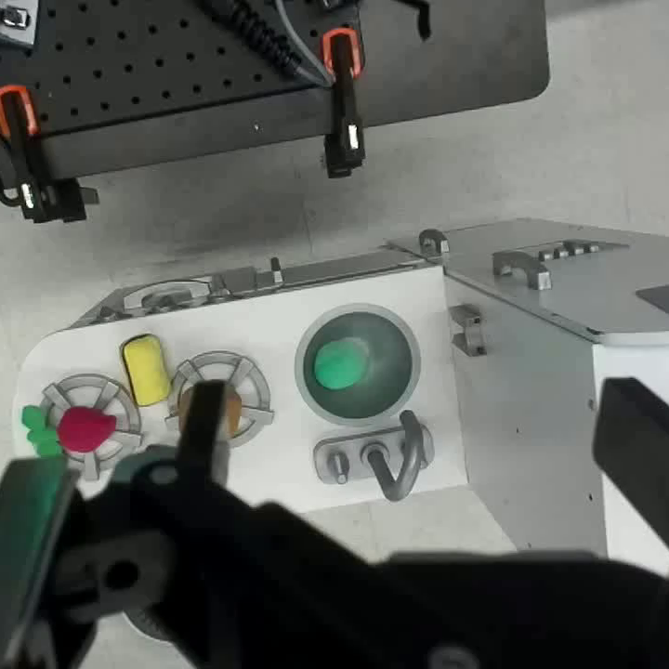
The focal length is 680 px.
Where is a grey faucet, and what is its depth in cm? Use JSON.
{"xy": [394, 486], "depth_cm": 79.6}
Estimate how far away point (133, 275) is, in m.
1.316
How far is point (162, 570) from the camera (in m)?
0.112
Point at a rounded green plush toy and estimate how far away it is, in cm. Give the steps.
Location: (341, 359)
Opposite edges: (314, 363), (368, 363)
Size in pixels = 368 − 314 = 54 px
Actual size ≈ 7.1 cm
Depth = focal length × actual size ÷ size in pixels = 680 × 7.1 ÷ 54 = 89.4 cm
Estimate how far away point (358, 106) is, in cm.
65.5
